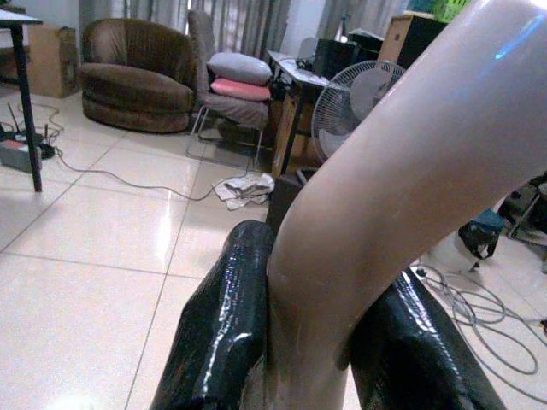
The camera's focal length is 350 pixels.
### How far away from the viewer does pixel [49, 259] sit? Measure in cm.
The depth is 110.4 cm.

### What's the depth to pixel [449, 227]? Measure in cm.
6.2 cm from the camera.

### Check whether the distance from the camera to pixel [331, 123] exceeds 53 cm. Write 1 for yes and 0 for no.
1

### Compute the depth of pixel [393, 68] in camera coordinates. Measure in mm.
I'd say 1186 mm.

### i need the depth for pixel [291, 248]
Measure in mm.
About 62 mm.

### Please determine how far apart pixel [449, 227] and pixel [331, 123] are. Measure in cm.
Close to 124.1 cm.

